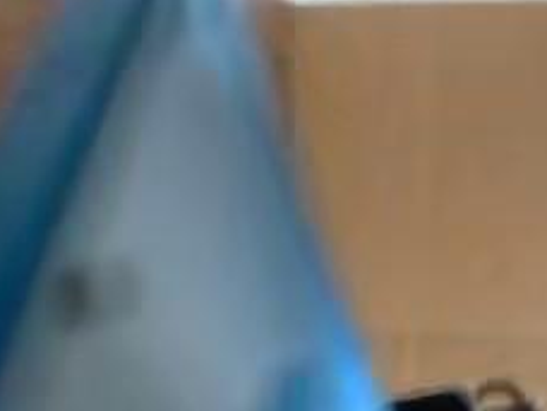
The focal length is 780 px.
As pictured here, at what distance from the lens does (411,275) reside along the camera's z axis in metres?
0.943

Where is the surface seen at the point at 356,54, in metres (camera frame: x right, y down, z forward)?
(0.102, -0.185, 0.954)

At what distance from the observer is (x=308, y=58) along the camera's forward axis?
0.971 m

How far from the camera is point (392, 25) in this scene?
94.0 centimetres

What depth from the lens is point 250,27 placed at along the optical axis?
0.814m

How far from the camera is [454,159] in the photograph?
92.3 centimetres

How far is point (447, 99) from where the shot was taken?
0.922 m

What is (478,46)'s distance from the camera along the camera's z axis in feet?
2.983

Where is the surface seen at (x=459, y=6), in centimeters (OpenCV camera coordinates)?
(22.2, -24.1, 91.5)

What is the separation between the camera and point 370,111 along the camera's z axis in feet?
3.118

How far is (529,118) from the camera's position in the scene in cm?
89.4

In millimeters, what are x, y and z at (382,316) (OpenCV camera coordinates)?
(135, 135, 955)
